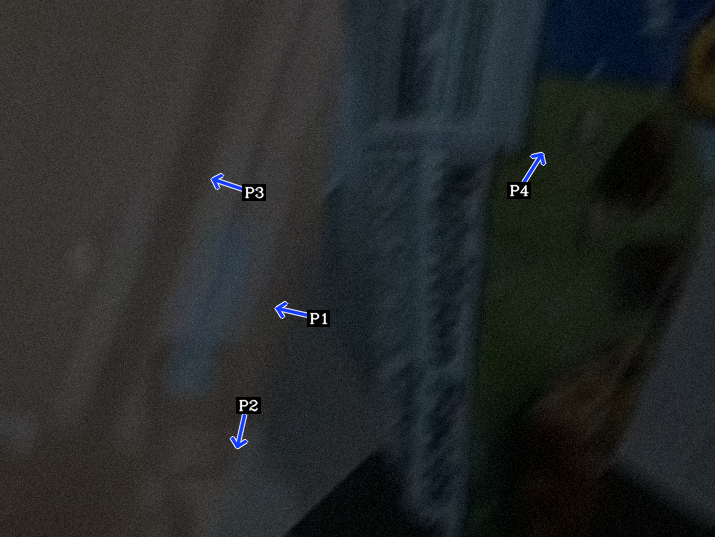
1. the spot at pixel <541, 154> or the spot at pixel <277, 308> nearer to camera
The spot at pixel <541, 154>
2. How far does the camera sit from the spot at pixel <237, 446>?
About 21.3 cm
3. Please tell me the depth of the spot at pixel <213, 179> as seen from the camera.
About 21.6 cm
